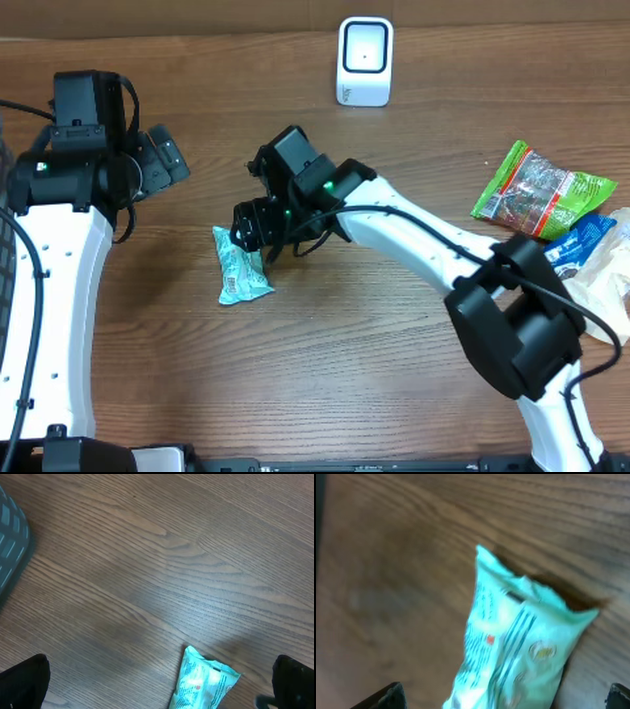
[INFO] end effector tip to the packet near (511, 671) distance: 0.048 m
